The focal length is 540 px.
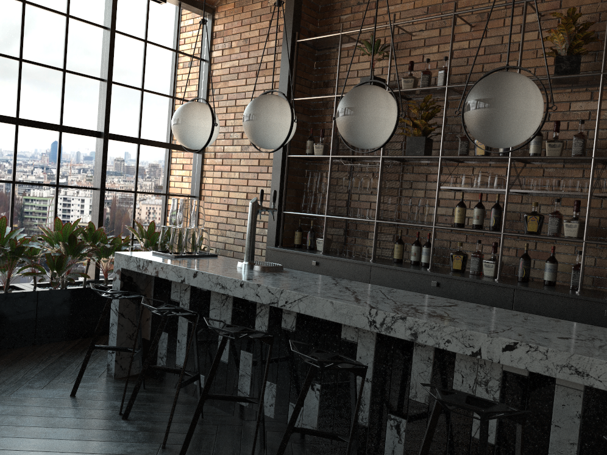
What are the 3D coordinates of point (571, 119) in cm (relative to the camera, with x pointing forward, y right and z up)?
(410, 204, 82)

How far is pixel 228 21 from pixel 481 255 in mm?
3802

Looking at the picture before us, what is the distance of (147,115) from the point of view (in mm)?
5749

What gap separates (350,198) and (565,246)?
80.6 inches

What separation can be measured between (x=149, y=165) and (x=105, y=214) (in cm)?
72

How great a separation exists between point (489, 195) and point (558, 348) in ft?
8.80

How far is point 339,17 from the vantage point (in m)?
5.55

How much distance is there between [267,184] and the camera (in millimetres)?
5591

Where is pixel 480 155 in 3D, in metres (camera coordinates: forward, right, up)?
(4.31, 1.41, 0.58)

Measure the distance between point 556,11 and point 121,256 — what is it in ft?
12.4

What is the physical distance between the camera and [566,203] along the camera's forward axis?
412cm

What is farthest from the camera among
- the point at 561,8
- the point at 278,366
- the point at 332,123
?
the point at 332,123

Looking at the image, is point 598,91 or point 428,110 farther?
point 428,110

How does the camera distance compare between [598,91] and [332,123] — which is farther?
[332,123]

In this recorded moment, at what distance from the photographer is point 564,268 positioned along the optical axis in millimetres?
4110

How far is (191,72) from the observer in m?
6.13

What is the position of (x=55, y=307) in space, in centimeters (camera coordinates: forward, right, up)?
(458, -210, -68)

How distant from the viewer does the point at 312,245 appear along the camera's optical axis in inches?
213

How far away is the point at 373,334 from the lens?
2694 millimetres

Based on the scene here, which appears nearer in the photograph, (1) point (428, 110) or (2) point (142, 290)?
(2) point (142, 290)

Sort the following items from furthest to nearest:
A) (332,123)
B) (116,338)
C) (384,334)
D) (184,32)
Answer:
(184,32), (332,123), (116,338), (384,334)

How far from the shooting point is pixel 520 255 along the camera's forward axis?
4.33 meters

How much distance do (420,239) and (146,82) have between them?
3.27 metres
